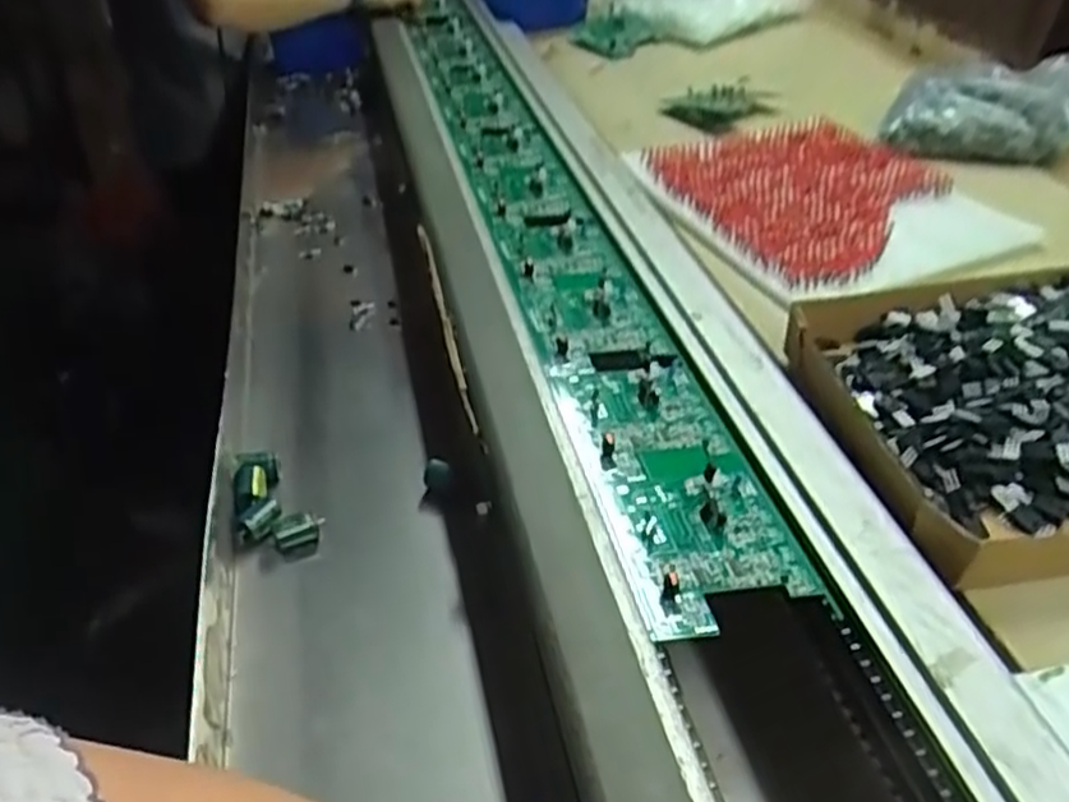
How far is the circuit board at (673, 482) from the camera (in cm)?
47.7
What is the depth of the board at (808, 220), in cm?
71.6
